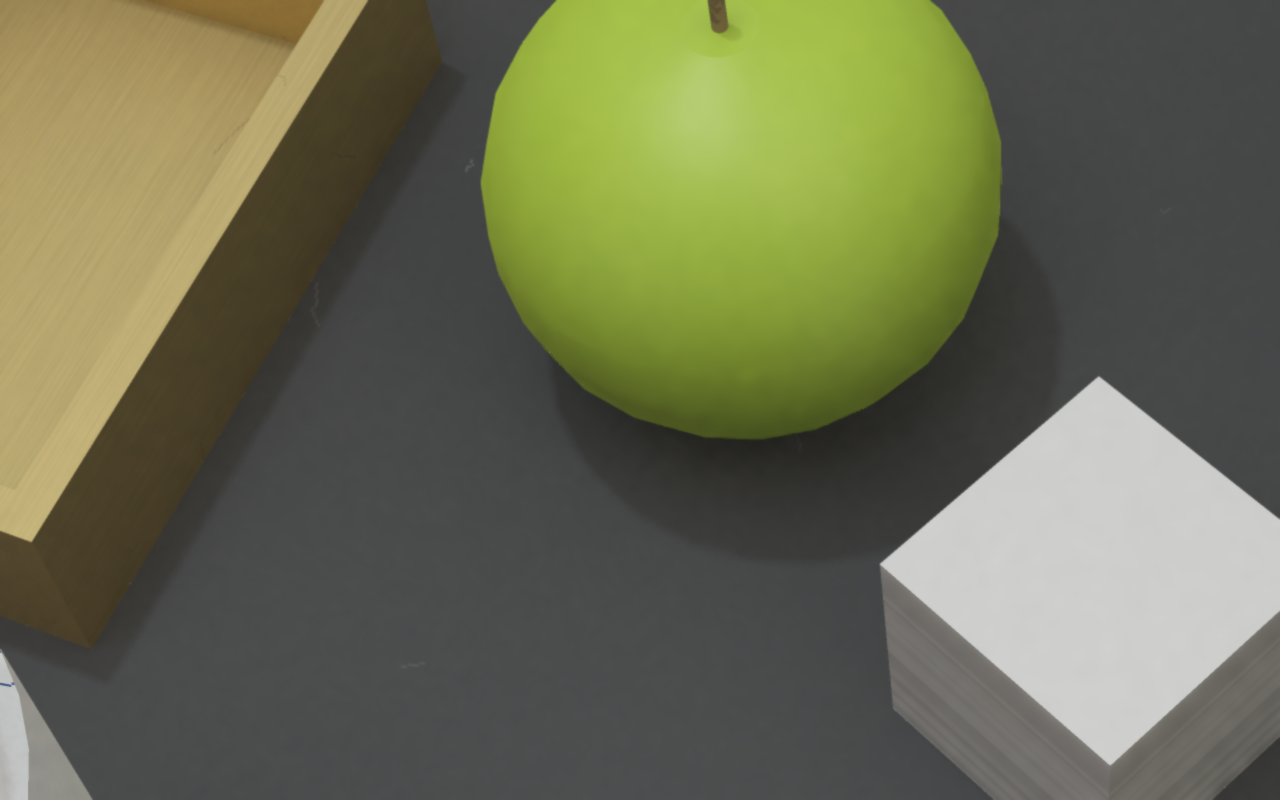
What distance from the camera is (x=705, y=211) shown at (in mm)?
419

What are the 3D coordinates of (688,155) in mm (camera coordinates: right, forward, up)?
(7, 420, 35)

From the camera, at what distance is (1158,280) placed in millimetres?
483

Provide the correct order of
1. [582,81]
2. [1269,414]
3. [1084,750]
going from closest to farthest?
[1084,750] < [582,81] < [1269,414]

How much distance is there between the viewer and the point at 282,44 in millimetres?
528

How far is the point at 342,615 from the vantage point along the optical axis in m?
0.466

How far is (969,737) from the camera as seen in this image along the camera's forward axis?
42.7 centimetres

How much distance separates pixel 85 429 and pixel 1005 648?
14.5 cm

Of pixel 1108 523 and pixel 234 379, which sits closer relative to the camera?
pixel 1108 523

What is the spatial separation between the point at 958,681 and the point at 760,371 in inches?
2.10

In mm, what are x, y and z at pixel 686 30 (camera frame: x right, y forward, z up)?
(7, 427, 53)

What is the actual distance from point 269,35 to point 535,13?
0.047m

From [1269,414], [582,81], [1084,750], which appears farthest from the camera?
[1269,414]

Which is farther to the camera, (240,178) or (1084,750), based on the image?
(240,178)

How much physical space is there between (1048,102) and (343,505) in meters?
0.138

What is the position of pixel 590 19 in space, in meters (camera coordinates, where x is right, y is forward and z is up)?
(-0.007, 0.436, 0.056)

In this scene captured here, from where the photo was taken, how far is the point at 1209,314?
47.8 centimetres

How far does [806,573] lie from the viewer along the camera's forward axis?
0.460 m

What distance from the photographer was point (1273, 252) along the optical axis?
48.3 cm

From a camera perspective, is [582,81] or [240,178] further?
[240,178]

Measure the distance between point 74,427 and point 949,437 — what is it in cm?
13.6

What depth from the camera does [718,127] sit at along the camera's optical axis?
0.420 metres

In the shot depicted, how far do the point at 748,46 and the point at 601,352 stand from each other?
50 mm
